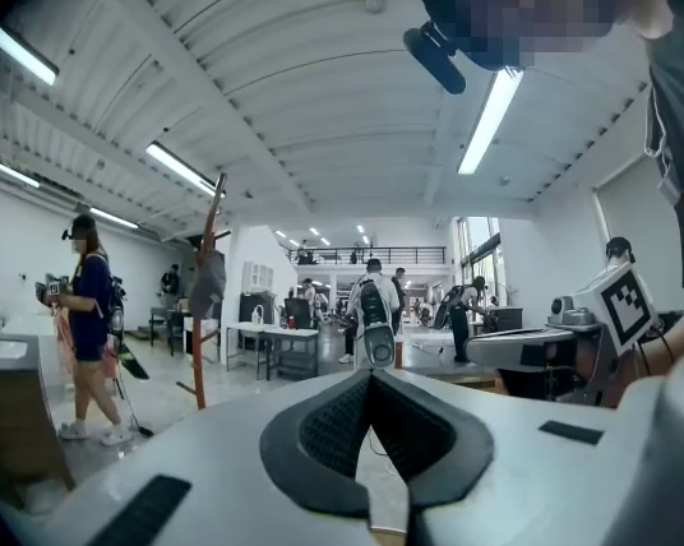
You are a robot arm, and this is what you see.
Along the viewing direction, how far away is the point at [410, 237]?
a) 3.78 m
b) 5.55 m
b

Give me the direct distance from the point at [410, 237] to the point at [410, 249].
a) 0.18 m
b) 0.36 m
b

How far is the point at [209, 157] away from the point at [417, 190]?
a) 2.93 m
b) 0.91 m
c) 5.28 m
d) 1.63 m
a

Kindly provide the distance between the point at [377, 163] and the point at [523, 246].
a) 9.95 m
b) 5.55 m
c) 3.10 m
c

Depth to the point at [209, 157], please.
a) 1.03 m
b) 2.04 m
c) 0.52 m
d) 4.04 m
b

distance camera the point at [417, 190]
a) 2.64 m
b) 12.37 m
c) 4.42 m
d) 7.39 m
a

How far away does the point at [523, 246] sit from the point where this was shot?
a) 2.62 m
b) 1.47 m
a

